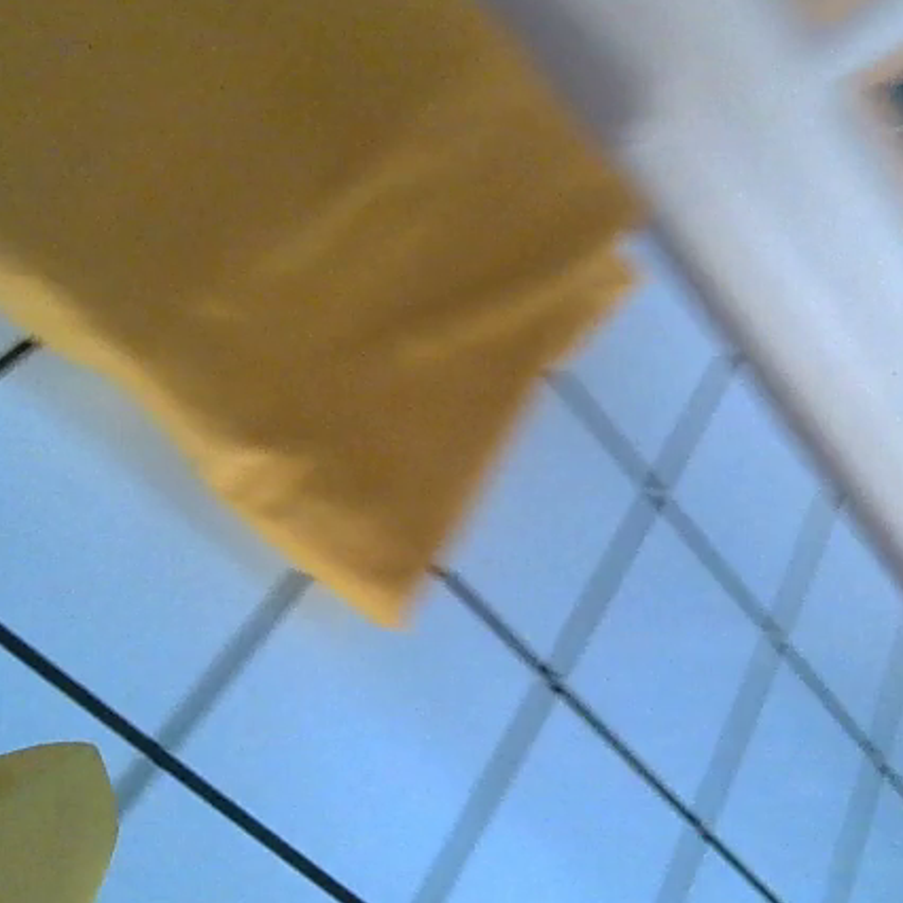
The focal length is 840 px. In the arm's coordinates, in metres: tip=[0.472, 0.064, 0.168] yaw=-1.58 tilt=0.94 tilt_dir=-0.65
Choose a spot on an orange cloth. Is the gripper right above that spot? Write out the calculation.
Orange cloth: pixel (242, 225)
Going straight down, the gripper lands at: (121, 730)
Error right in the image ≈ 0.010 m
Error up in the image ≈ 0.138 m
Image right, in the arm's axes = (cos(yaw), sin(yaw)) = (cos(-1.58), sin(-1.58)) = (-0.009, -1.000)
Image up, in the arm's axes = (-sin(yaw), cos(yaw)) = (1.000, -0.009)
Move = error right * image right + error up * image up = 0.010 * (-0.009, -1.000) + 0.138 * (1.000, -0.009) = (0.138, -0.011) m
Target = tip + move = (0.472, 0.064) + (0.138, -0.011) = (0.610, 0.053) m
Distance to move = sqrt(0.138^2 + (-0.011)^2) = 0.138 m
Lined up (within 0.02 m)? 0.138 >= 0.02, so no
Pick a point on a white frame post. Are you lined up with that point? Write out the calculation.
White frame post: pixel (857, 331)
Going straight down, the gripper lands at: (121, 730)
Error right in the image ≈ 0.294 m
Error up in the image ≈ 0.176 m
Image right, in the arm's axes = (cos(yaw), sin(yaw)) = (cos(-1.58), sin(-1.58)) = (-0.009, -1.000)
Image up, in the arm's axes = (-sin(yaw), cos(yaw)) = (1.000, -0.009)
Move = error right * image right + error up * image up = 0.294 * (-0.009, -1.000) + 0.176 * (1.000, -0.009) = (0.173, -0.296) m
Target = tip + move = (0.472, 0.064) + (0.173, -0.296) = (0.645, -0.232) m
Distance to move = sqrt(0.173^2 + (-0.296)^2) = 0.343 m
Lined up (within 0.02 m)? 0.343 >= 0.02, so no
